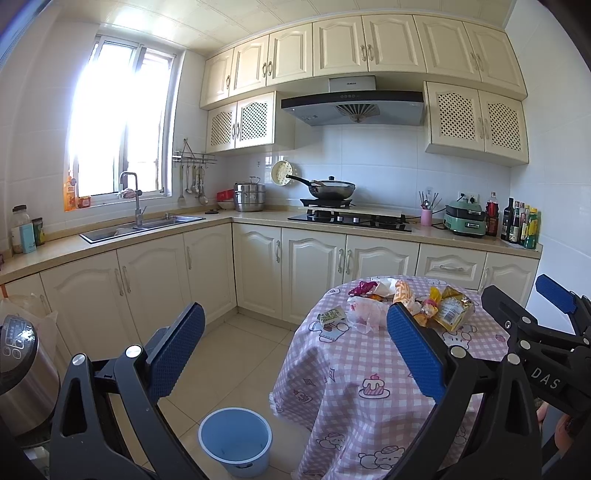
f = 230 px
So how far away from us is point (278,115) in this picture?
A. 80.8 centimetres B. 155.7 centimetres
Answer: B.
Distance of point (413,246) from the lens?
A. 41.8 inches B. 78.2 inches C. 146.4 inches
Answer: A.
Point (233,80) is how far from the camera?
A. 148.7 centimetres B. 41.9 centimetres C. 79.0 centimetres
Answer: A.
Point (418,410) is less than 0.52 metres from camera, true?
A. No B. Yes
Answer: B.
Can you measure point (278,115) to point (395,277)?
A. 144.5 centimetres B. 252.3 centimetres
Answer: A.
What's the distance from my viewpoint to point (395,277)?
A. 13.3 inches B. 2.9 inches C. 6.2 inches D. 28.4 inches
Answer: D.
